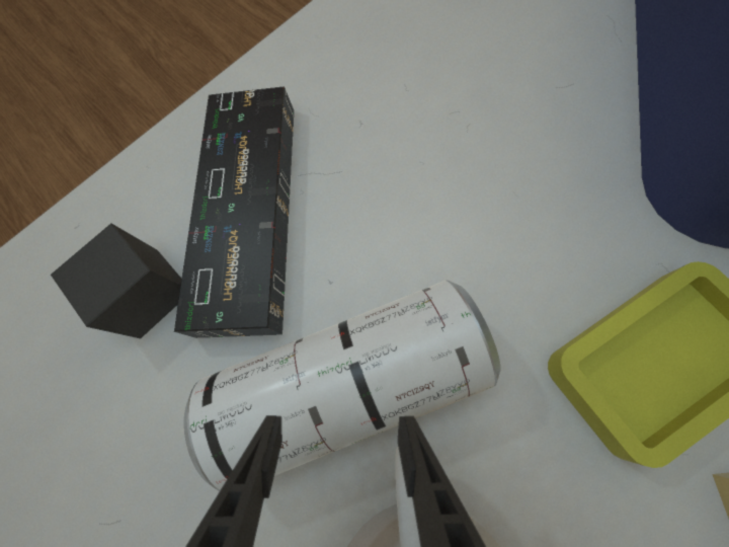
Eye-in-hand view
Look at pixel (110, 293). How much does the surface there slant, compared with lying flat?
0°
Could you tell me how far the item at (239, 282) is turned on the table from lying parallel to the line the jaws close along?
89°
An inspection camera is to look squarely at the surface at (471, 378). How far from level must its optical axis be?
42°
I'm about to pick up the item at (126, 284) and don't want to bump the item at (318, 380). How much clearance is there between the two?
6 centimeters
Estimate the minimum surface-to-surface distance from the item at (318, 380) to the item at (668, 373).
3 centimeters
